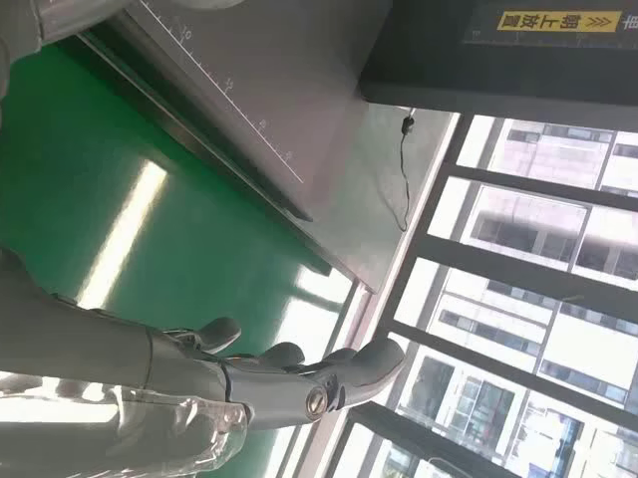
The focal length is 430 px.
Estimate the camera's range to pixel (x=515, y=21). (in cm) 40.5 cm
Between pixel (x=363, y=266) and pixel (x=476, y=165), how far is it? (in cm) 321.4 cm
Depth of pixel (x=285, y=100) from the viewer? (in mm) 359 mm
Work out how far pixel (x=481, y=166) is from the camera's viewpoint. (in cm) 363.2 cm
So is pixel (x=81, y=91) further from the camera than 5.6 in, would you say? Yes
